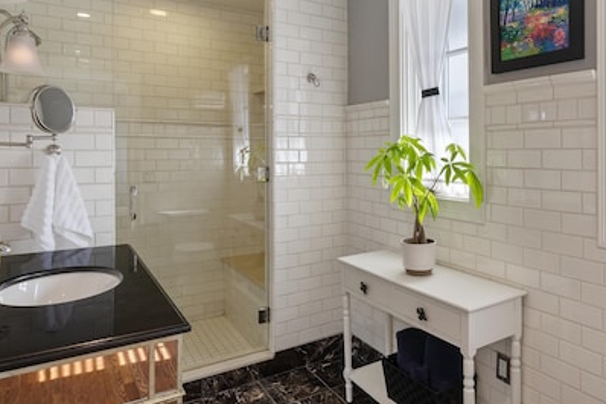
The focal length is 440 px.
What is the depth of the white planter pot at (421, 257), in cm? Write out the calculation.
Edge pixels: (427, 239), (427, 275)
Real size ≈ 17.0 cm
Size in the image = 275 − 239 = 36 px
Distance from the camera = focal length × real size ÷ size in the image = 440 × 17.0 ÷ 36 = 207.8 cm
